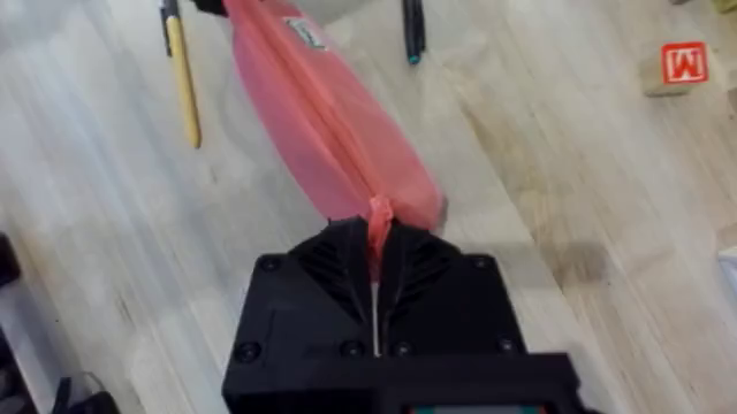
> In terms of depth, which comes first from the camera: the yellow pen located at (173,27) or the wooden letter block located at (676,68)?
In the depth comparison of the yellow pen located at (173,27) and the wooden letter block located at (676,68), the closer one is the wooden letter block.
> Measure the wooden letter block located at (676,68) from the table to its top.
The wooden letter block located at (676,68) rises 1.2 inches from the table.
